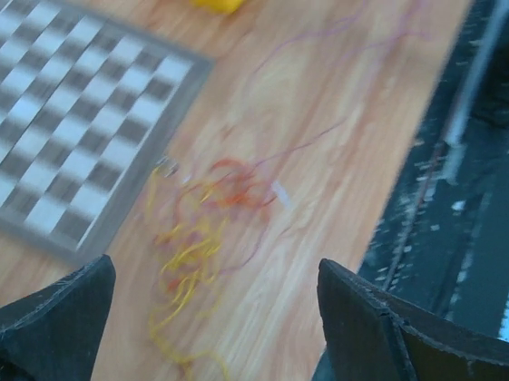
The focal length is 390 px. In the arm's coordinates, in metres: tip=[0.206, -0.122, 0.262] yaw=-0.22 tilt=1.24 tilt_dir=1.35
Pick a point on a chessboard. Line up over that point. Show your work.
Chessboard: at (30, 127)
Where the gripper would land: (209, 326)
Gap right in the picture ≈ -0.199 m
Gap up in the picture ≈ 0.203 m
Picture right, in the arm's axes = (cos(yaw), sin(yaw)) = (cos(-0.22), sin(-0.22)) = (0.976, -0.218)
Picture up, in the arm's axes = (-sin(yaw), cos(yaw)) = (0.218, 0.976)
Move = gap right · picture right + gap up · picture up = -0.199 · (0.976, -0.218) + 0.203 · (0.218, 0.976) = (-0.150, 0.242) m
Goal = tip + move = (0.206, -0.122) + (-0.150, 0.242) = (0.056, 0.120) m
Distance to move = √((-0.150)² + 0.242²) = 0.285 m
Lined up already (within 0.02 m)? 0.285 ≥ 0.02, so no
